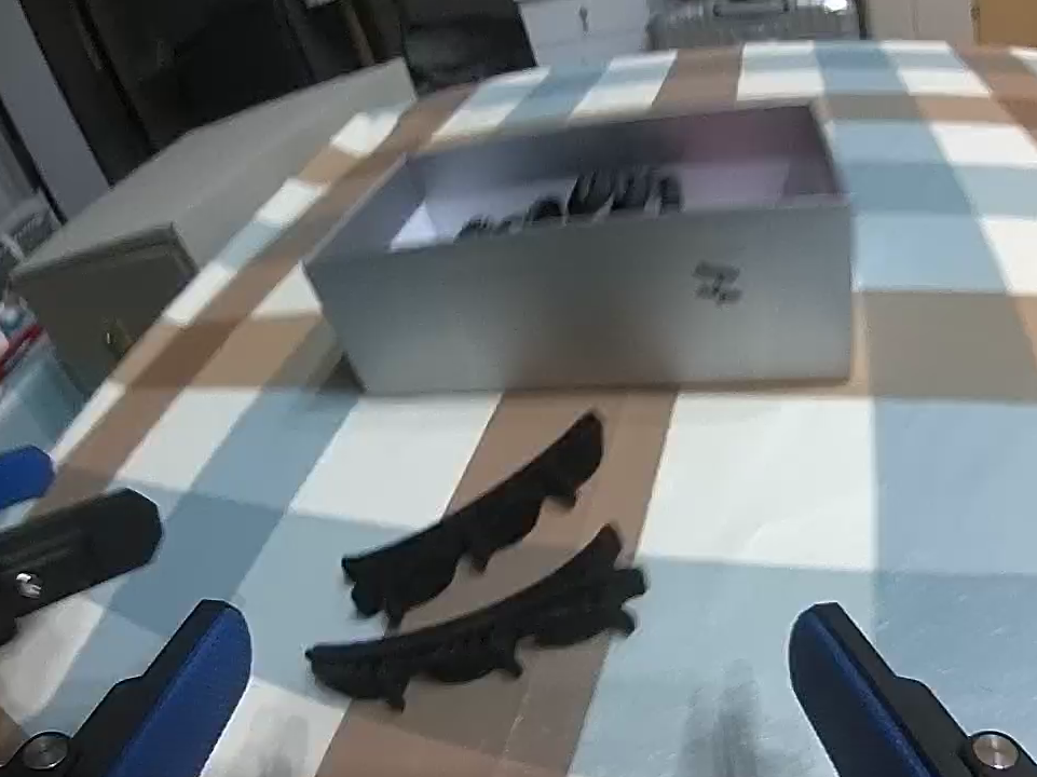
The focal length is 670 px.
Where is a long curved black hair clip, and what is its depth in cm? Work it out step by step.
Location: (406, 572)
Opposite edges: (354, 602), (602, 453)
Size in pixels = √((602 - 354)² + (602 - 453)²) = 289 px
Actual size ≈ 8.6 cm
Distance = focal length · actual size / size in pixels = 670 · 8.6 / 289 = 19.9 cm
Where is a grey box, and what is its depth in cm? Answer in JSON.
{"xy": [723, 289], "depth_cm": 18.7}
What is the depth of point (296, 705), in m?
0.167
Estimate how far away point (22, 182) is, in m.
2.460
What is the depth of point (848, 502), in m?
0.166
